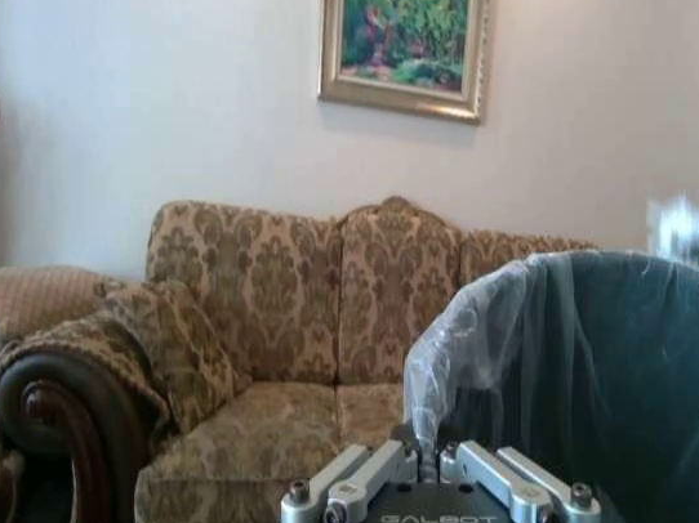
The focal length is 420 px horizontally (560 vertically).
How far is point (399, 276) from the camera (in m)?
1.830
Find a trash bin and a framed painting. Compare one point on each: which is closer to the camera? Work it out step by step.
Trash bin: at (628, 370), depth: about 30.4 cm
Framed painting: at (405, 44), depth: about 204.6 cm
Depths: 30.4 < 204.6
Answer: trash bin
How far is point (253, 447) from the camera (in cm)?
117.6
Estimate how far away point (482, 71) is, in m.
2.133
